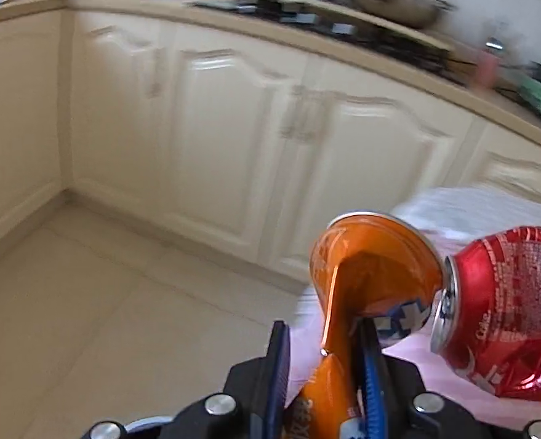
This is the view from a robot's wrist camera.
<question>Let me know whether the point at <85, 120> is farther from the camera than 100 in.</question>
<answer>Nope.</answer>
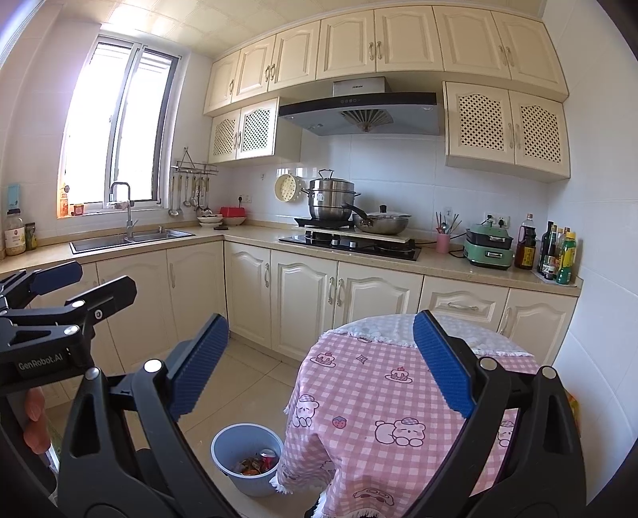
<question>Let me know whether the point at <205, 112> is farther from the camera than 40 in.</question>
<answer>Yep.</answer>
